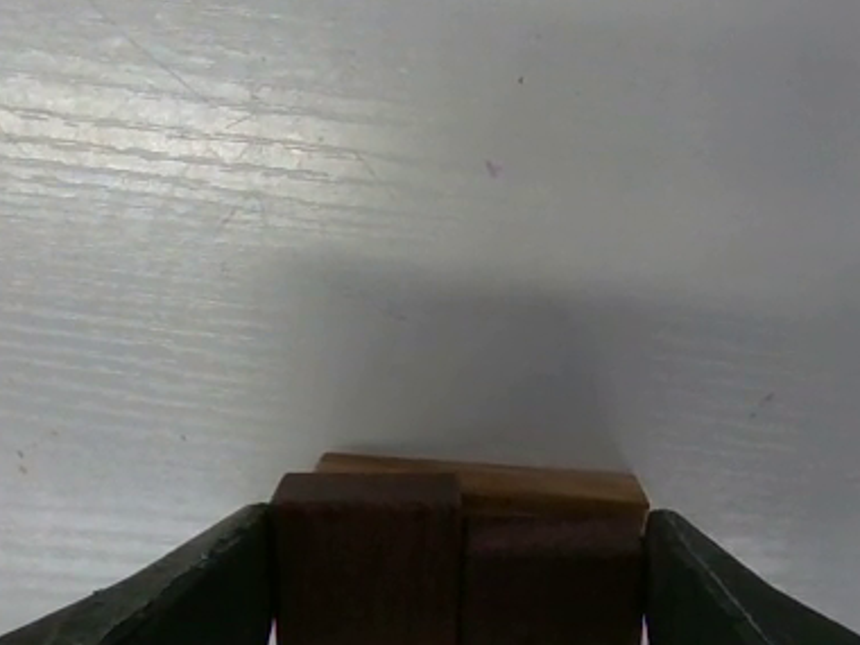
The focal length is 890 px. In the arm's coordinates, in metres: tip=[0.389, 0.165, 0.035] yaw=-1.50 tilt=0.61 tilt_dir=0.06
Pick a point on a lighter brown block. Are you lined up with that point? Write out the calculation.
Lighter brown block: pixel (485, 483)
Spot straight below the gripper: (458, 530)
Offset right in the image ≈ 0.004 m
Offset up in the image ≈ 0.006 m
Image right, in the arm's axes = (cos(yaw), sin(yaw)) = (cos(-1.50), sin(-1.50)) = (0.071, -0.997)
Image up, in the arm's axes = (-sin(yaw), cos(yaw)) = (0.997, 0.071)
Move = offset right × image right + offset up × image up = 0.004 × (0.071, -0.997) + 0.006 × (0.997, 0.071) = (0.006, -0.004) m
New position = tip + move = (0.389, 0.165) + (0.006, -0.004) = (0.395, 0.161) m
Distance to move = √(0.006² + (-0.004)²) = 0.007 m
Lined up (within 0.02 m)? 0.007 < 0.02, so yes
